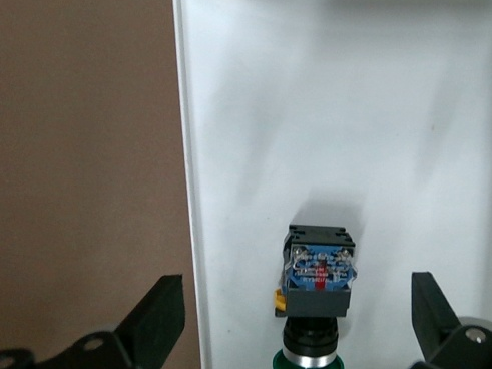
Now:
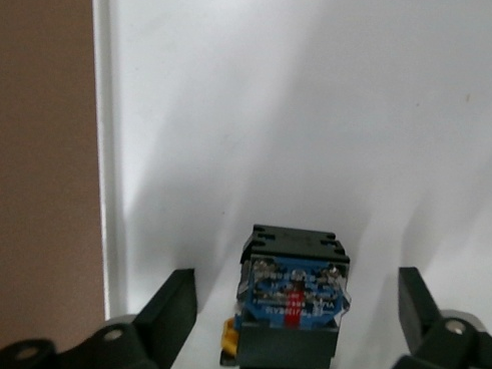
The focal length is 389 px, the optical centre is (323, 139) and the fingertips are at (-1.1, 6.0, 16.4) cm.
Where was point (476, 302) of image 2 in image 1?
[449, 269]
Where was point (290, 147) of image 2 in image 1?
[310, 171]
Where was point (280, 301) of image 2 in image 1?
[311, 273]
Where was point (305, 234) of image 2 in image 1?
[324, 229]
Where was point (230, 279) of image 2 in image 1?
[277, 260]
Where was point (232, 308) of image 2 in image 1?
[280, 279]
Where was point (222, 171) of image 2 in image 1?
[266, 190]
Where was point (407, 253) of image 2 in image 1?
[396, 237]
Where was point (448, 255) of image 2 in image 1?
[426, 236]
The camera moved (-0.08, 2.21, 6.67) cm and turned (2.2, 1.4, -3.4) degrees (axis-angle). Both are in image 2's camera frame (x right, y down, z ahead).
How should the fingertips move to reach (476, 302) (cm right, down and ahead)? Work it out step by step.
Match in image 1: (449, 269)
Lens distortion: small
Without the rotation = (449, 269) rotated by (-2.2, -1.4, 3.4) degrees = (432, 292)
Parallax in x = 432 - 476 = -44 px
Pixels from centre = 432 - 323 = 109 px
Depth = (focal length · move right - pixels from centre · move ahead) / parallax = (389 · (-0.08) - 109 · 6.67) / (-44) = (-31.12 - 727.03) / (-44) = -758.15 / (-44) = 17.2 cm
Right of the camera ≈ 6.9 cm
Down from the camera ≈ 7.3 cm
From the fingertips = (right, down, depth) - fingertips = (6.9, 7.3, 17.2) - (-1.1, 6.0, 16.4) = (8.0, 1.3, 0.8) cm
Between the fingers? no
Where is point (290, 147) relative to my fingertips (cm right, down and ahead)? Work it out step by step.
Match in image 1: (310, 171)
Lens distortion: small
Without the rotation = (310, 171) rotated by (-2.2, -1.4, 3.4) degrees = (298, 185)
Parallax in y = 185 - 147 = 38 px
Pixels from centre = 185 - 139 = 46 px
Depth = (focal length · move down - pixels from centre · move ahead) / parallax = (389 · 2.21 - 46 · 6.67) / 38 = (859.69 - 306.82) / 38 = 552.87 / 38 = 14.5 cm
Right of the camera = (x - centre x) · depth / focal length = (290 - 323) · 14.5 / 389 = -1.2 cm
Down from the camera = (y - centre y) · depth / focal length = (147 - 139) · 14.5 / 389 = 0.3 cm
From the fingertips = (right, down, depth) - fingertips = (-1.2, 0.3, 14.5) - (-1.1, 6.0, 16.4) = (-0.1, -5.7, -1.9) cm
Between the fingers? no
